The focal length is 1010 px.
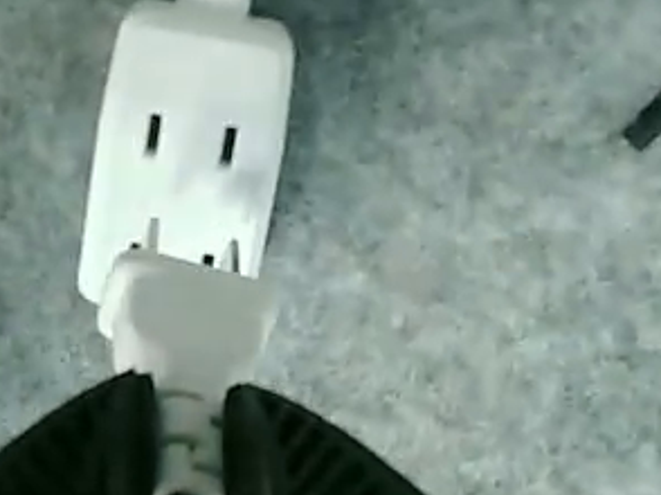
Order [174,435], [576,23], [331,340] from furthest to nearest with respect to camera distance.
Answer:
[331,340], [576,23], [174,435]

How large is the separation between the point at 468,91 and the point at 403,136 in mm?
14

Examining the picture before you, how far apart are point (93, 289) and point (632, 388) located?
108 mm

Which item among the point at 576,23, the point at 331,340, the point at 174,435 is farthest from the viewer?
the point at 331,340

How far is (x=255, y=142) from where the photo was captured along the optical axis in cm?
15.5

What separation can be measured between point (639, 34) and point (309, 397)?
0.294 ft

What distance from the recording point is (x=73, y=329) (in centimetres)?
18.8

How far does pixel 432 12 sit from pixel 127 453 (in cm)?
9.4

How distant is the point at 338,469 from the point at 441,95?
8.4 centimetres

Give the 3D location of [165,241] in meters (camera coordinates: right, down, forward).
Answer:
(-0.026, -0.001, 0.160)

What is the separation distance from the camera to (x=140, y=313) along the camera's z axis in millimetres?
131

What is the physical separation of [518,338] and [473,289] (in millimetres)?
14

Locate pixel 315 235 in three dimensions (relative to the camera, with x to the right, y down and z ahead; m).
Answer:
(-0.003, -0.002, 0.184)

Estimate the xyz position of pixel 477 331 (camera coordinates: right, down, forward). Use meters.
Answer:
(0.028, 0.016, 0.196)

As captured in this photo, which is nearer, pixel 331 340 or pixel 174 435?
pixel 174 435

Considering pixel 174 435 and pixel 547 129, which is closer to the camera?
pixel 174 435

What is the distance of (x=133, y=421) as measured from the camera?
0.367ft

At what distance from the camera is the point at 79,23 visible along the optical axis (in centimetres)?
16.3

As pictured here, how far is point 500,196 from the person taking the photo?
0.184 meters

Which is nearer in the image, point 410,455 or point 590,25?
point 590,25

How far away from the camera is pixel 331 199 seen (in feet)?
0.596

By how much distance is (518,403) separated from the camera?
0.667 feet

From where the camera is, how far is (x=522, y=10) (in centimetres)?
16.9
